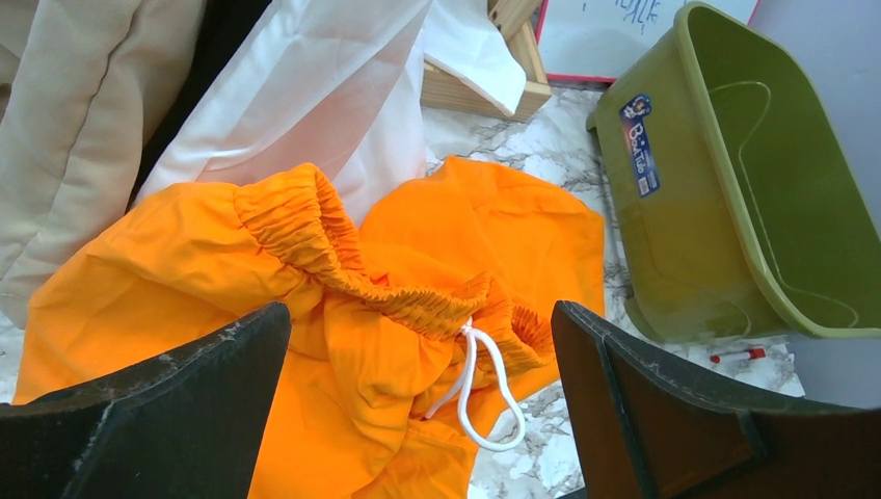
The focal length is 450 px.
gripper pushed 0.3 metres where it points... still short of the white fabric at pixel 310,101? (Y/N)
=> N
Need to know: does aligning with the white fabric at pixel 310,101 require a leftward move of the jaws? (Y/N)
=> Y
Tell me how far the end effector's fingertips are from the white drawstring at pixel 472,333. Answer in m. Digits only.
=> 0.125
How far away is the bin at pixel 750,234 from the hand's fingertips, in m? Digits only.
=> 0.359
